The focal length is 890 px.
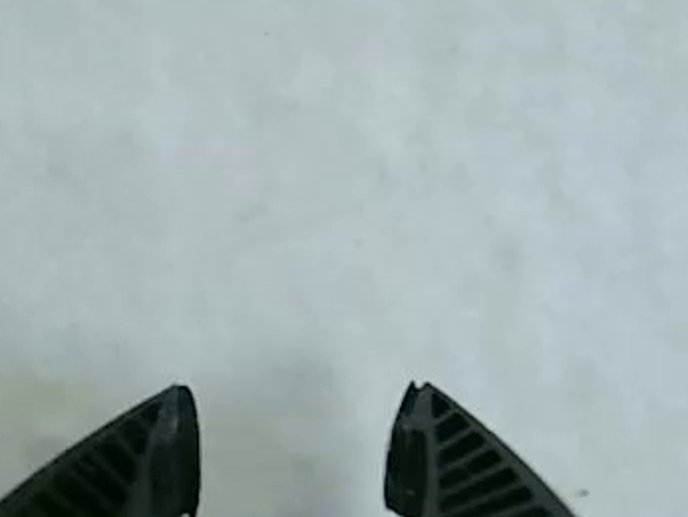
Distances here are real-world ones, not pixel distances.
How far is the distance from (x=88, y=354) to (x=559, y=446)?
106 millimetres

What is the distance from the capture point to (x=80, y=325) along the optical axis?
0.19m

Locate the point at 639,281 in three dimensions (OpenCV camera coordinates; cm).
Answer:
(6.8, 0.6, 21.3)

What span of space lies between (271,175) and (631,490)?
0.11 metres

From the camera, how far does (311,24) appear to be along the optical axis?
21.1cm

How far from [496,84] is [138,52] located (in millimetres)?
83

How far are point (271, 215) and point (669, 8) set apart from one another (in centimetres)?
10.8

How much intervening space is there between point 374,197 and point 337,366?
40 millimetres

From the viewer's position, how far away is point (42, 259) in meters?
0.19

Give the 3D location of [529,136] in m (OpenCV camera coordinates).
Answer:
(0.043, -0.028, 0.215)

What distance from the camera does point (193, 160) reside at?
0.658 ft

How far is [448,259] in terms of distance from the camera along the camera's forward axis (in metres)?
0.21

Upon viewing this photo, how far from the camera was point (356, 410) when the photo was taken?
0.645ft

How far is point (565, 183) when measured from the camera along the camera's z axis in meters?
0.21

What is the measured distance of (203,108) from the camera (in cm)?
20.3

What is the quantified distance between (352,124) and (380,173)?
0.01 m

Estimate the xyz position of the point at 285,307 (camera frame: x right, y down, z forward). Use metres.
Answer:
(-0.013, 0.011, 0.198)

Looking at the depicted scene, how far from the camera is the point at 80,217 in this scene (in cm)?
19.4
